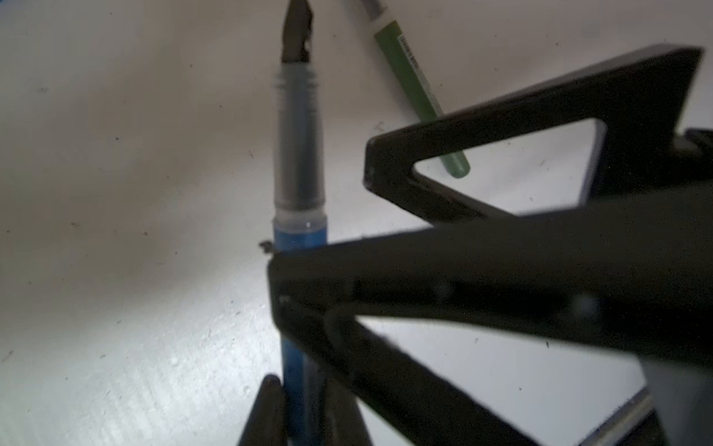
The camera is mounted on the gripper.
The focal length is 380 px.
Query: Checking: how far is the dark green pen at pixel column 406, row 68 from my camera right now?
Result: 17.8 centimeters
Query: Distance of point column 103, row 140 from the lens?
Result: 13.4 centimeters
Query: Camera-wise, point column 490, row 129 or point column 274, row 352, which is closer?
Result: point column 490, row 129
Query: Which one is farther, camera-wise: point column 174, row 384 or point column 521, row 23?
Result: point column 521, row 23
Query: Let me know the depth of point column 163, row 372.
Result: 15.4 centimeters
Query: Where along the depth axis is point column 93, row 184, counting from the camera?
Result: 13.5 centimeters
